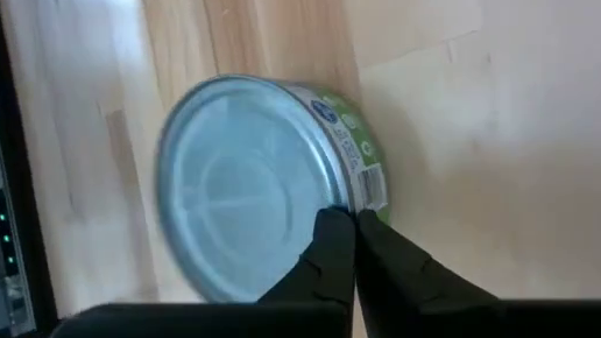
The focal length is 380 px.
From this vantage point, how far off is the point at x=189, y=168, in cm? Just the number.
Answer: 13.5
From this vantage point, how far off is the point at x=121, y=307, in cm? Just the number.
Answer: 3.7
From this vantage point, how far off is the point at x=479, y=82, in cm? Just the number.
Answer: 8.5
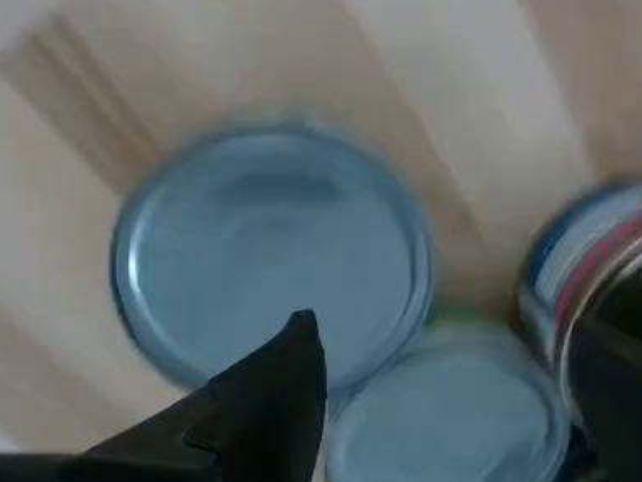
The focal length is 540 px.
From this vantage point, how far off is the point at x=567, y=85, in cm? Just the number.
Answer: 16.3
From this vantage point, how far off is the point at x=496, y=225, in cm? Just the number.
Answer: 18.1
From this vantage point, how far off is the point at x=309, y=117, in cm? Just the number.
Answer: 16.5
